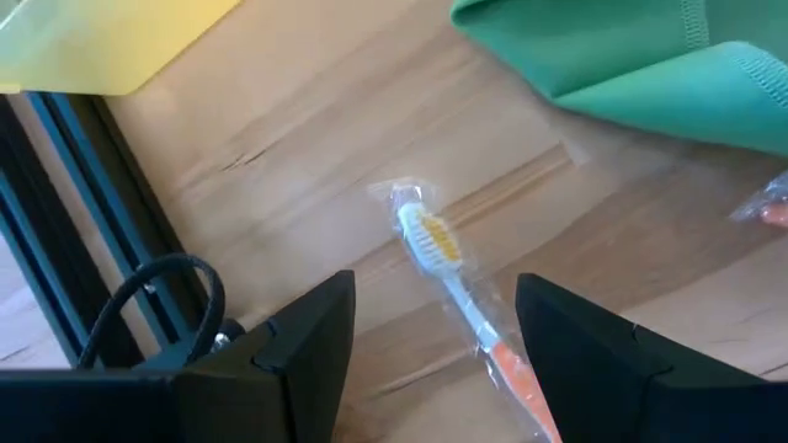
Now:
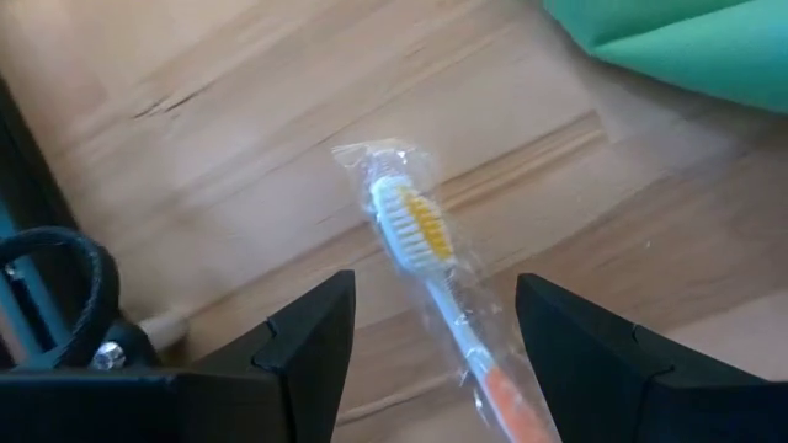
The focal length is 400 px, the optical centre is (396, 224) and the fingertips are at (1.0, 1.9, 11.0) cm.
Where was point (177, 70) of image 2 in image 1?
[252, 134]
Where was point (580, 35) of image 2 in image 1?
[543, 90]
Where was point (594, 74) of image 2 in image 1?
[559, 116]
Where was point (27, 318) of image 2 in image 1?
[160, 320]
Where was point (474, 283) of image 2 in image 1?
[479, 278]
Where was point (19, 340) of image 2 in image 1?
[155, 336]
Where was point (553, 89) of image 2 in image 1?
[529, 129]
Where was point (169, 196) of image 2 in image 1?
[250, 226]
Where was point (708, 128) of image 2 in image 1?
[650, 150]
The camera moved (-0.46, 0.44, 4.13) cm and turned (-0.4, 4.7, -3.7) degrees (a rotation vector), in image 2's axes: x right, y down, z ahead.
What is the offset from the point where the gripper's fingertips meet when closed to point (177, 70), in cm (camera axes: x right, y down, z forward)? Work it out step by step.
Match in image 1: (252, 134)
Lens distortion: small
Corrected for the turn = (252, 134) rotated by (0.4, -4.7, 3.7) degrees = (220, 117)
Disparity in y = 117 - 70 = 47 px
Pixels from centre = 117 - 224 = -107 px
Depth = (focal length * move down - pixels from centre * move ahead) / disparity = (400 * 0.44 - (-107) * 4.13) / 47 = (176 - (-441.91)) / 47 = 617.91 / 47 = 13.1 cm
Right of the camera = (x - centre x) * depth / focal length = (177 - 396) * 13.1 / 400 = -7.2 cm
Down from the camera = (y - centre y) * depth / focal length = (70 - 224) * 13.1 / 400 = -5.0 cm
Offset = (right, down, depth) - fingertips = (-7.2, -5.0, 13.1) - (1.0, 1.9, 11.0) = (-8.2, -6.9, 2.1) cm
Is that point where the fingertips would close? no
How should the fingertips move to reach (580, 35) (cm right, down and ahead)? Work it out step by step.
Match in image 1: (543, 90)
Lens distortion: small
Corrected for the turn = (543, 90) rotated by (0.4, -4.7, 3.7) degrees = (515, 99)
Disparity in x = 515 - 580 = -65 px
Pixels from centre = 515 - 396 = 119 px
Depth = (focal length * move right - pixels from centre * move ahead) / disparity = (400 * (-0.46) - 119 * 4.13) / (-65) = (-184 - 491.47) / (-65) = -675.47 / (-65) = 10.4 cm
Right of the camera = (x - centre x) * depth / focal length = (580 - 396) * 10.4 / 400 = 4.8 cm
Down from the camera = (y - centre y) * depth / focal length = (35 - 224) * 10.4 / 400 = -4.9 cm
Offset = (right, down, depth) - fingertips = (4.8, -4.9, 10.4) - (1.0, 1.9, 11.0) = (3.8, -6.8, -0.6) cm
Is that point where the fingertips would close? no
